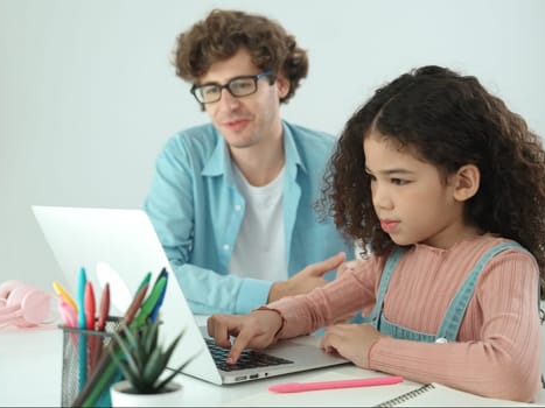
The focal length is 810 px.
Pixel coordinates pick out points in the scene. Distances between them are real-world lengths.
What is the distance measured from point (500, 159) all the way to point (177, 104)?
6.00 ft

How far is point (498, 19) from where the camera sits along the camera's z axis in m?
3.82

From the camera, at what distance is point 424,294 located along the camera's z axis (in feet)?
4.21

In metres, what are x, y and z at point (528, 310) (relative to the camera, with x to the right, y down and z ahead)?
(0.33, 0.14, 1.07)

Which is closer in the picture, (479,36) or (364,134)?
(364,134)

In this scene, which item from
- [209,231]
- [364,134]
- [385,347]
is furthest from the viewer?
[209,231]

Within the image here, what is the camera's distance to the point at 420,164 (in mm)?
1240

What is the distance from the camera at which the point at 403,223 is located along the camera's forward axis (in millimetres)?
1246

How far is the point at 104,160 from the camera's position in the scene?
2.80 meters

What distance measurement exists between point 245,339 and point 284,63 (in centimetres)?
122

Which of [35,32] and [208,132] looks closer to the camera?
[208,132]

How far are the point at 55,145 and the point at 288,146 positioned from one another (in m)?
0.93

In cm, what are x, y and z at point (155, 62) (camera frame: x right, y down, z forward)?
(-41, -50, 287)

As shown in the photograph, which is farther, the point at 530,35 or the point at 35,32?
the point at 530,35

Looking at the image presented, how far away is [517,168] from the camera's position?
127cm

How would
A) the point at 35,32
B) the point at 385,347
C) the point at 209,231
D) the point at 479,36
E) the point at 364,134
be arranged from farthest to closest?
1. the point at 479,36
2. the point at 35,32
3. the point at 209,231
4. the point at 364,134
5. the point at 385,347

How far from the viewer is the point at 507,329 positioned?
1.03 metres

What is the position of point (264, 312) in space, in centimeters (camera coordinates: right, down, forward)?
(-1, 17, 128)

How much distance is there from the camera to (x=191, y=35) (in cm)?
206

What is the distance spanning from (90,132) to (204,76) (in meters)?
0.81

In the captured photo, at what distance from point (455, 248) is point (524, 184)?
147 millimetres

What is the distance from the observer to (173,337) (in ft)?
3.40

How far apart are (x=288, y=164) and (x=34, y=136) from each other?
0.97 meters
